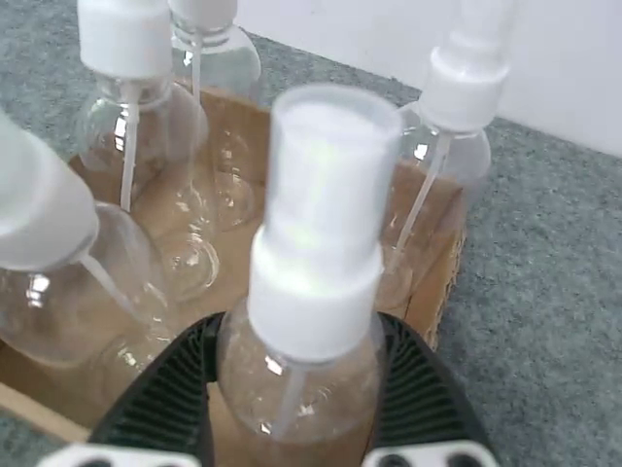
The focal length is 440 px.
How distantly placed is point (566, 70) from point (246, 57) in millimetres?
218

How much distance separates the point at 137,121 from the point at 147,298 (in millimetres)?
53

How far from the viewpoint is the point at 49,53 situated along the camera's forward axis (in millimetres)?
294

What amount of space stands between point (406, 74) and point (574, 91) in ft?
0.365

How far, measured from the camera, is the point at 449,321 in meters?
0.215

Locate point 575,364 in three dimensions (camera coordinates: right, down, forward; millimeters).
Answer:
(122, 62, 210)

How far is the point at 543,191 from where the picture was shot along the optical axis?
0.277 metres

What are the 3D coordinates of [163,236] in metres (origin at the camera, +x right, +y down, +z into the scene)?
(-0.078, 0.001, 0.218)

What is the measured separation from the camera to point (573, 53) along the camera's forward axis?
10.70 inches

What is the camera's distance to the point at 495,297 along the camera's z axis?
22.7 centimetres

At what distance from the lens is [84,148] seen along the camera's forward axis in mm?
145

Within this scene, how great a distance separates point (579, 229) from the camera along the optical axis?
0.858 ft

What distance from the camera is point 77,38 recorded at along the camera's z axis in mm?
308

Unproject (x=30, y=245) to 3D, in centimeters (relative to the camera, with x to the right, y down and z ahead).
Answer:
(-5.4, 0.2, 8.2)

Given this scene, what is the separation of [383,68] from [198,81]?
0.194 metres

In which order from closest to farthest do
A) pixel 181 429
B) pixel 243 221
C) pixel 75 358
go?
pixel 181 429, pixel 75 358, pixel 243 221

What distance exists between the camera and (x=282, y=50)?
1.086 ft

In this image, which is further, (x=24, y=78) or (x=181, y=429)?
(x=24, y=78)

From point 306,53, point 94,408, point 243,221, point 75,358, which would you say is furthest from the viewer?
point 306,53

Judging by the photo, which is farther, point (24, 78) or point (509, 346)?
point (24, 78)

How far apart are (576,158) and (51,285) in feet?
1.037

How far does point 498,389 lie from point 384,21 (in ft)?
0.787

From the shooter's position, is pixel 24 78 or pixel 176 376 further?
pixel 24 78
